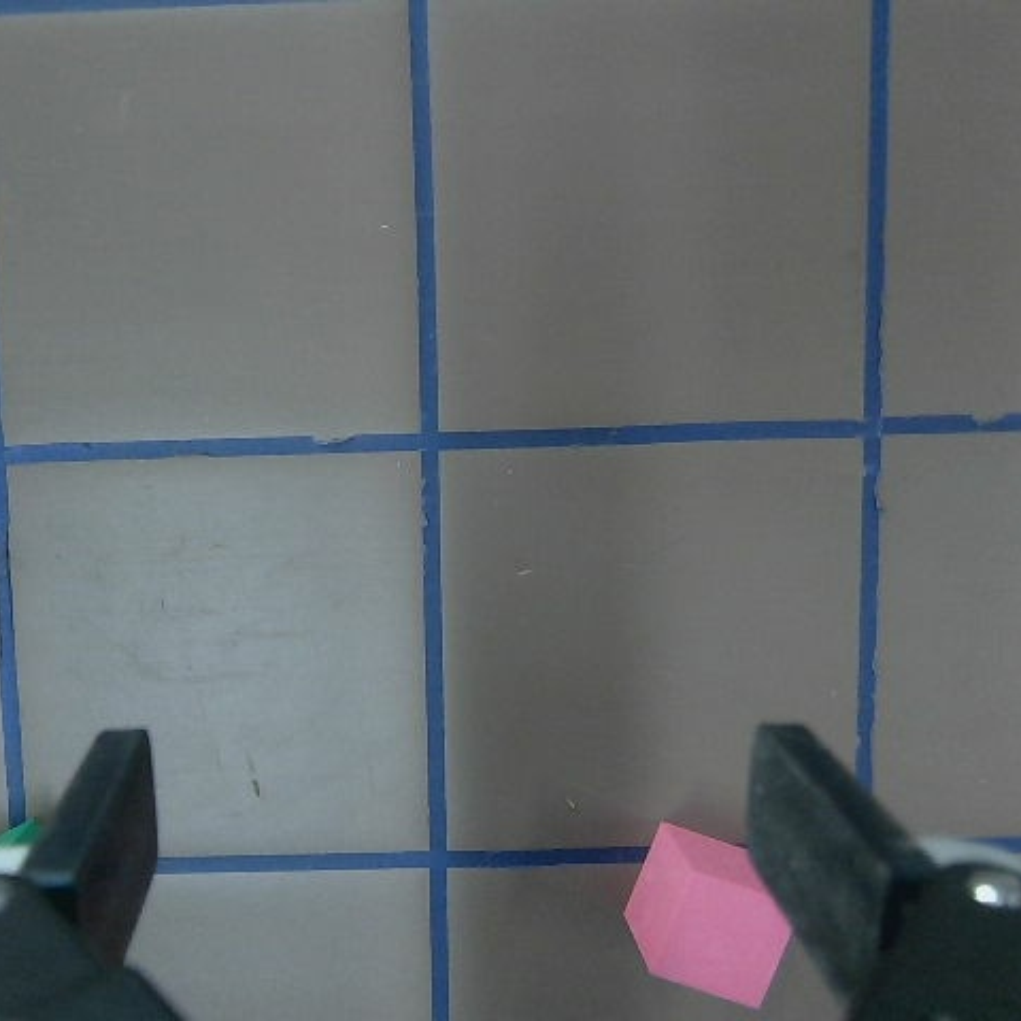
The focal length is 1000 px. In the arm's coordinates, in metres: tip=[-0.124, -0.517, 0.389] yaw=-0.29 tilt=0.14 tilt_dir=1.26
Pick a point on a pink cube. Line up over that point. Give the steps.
Pink cube: at (709, 926)
Going straight down, the gripper lands at: (415, 527)
Error right in the image ≈ 0.144 m
Error up in the image ≈ -0.199 m
Image right, in the arm's axes = (cos(yaw), sin(yaw)) = (cos(-0.29), sin(-0.29)) = (0.958, -0.286)
Image up, in the arm's axes = (-sin(yaw), cos(yaw)) = (0.286, 0.958)
Move = error right × image right + error up × image up = 0.144 × (0.958, -0.286) + (-0.199) × (0.286, 0.958) = (0.081, -0.232) m
Goal = tip + move = (-0.124, -0.517) + (0.081, -0.232) = (-0.043, -0.749) m
Length of the move = √(0.081² + (-0.232)²) = 0.246 m
Lined up already (within 0.02 m)? 0.246 ≥ 0.02, so no
